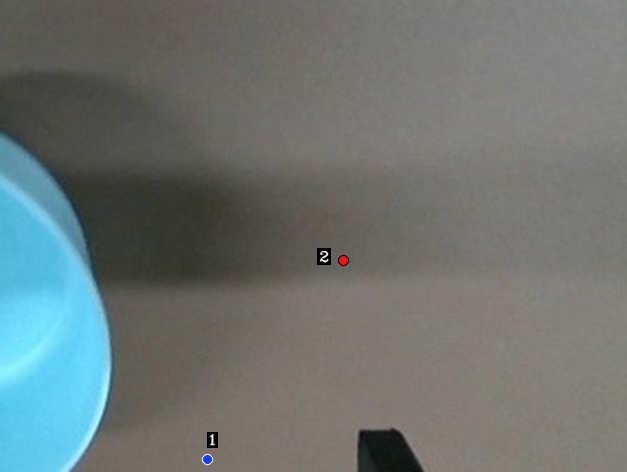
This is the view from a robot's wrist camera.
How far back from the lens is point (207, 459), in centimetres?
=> 27.9 cm
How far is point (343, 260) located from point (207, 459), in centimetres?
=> 8.3 cm
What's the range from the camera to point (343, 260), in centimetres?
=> 25.0 cm
